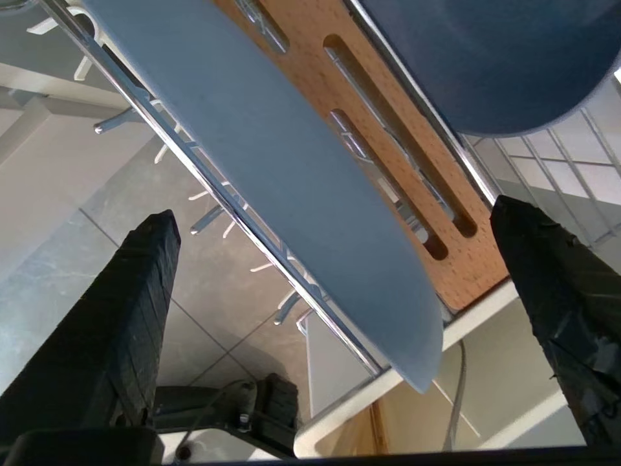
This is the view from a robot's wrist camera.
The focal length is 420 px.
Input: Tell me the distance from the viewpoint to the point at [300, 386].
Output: ~882 mm
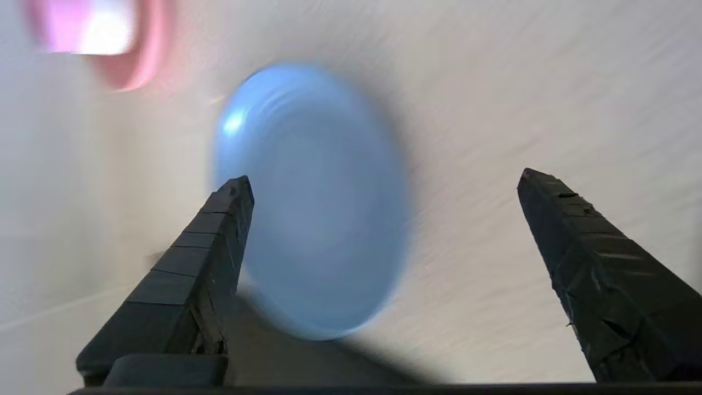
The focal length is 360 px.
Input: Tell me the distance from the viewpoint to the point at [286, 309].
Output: ~307 mm
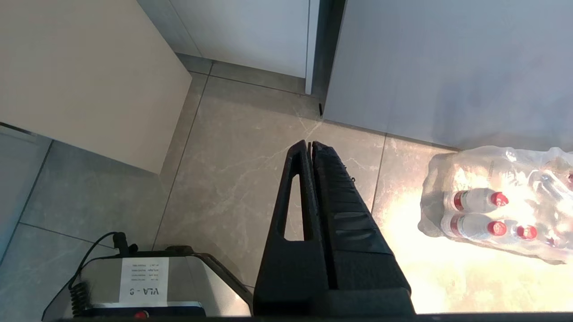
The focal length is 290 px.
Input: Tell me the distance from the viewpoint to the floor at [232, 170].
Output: ~865 mm
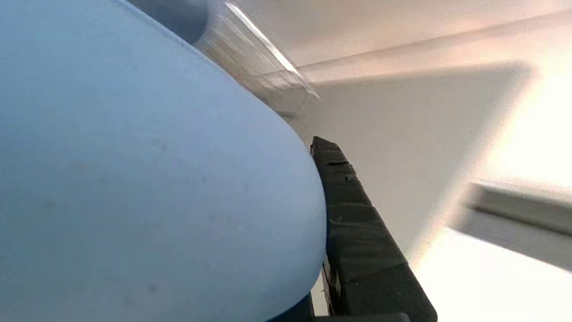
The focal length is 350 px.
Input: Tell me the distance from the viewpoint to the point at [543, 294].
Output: ~474 mm
